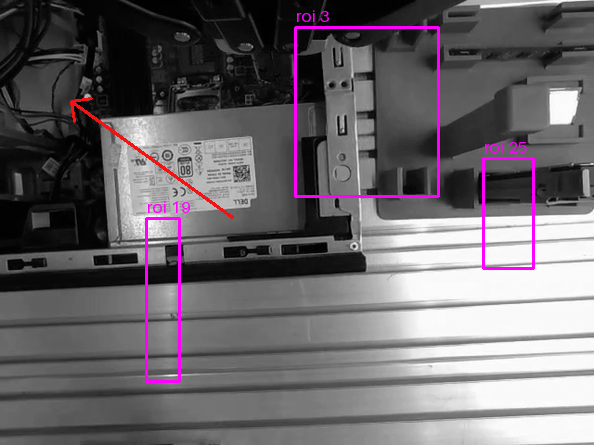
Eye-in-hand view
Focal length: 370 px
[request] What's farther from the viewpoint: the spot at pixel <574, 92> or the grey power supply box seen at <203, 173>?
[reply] The spot at pixel <574, 92>
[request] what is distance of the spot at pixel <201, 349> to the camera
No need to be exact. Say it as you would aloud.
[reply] Thirty-nine centimetres
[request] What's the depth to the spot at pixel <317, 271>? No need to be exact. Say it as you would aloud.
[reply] Twenty-one centimetres
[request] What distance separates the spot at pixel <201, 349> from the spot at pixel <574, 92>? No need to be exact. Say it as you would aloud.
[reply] Forty-five centimetres
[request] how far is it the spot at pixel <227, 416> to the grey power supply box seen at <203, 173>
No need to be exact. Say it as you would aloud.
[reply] Twenty-nine centimetres
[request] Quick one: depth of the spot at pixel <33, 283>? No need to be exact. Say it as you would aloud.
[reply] Twenty-two centimetres
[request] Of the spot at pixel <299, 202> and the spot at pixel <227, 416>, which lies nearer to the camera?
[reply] The spot at pixel <299, 202>
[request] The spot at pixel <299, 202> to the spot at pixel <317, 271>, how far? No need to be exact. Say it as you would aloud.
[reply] Four centimetres
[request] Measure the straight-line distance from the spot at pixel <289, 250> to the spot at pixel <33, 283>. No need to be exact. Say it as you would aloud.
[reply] Fifteen centimetres
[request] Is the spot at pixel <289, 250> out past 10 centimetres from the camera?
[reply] Yep
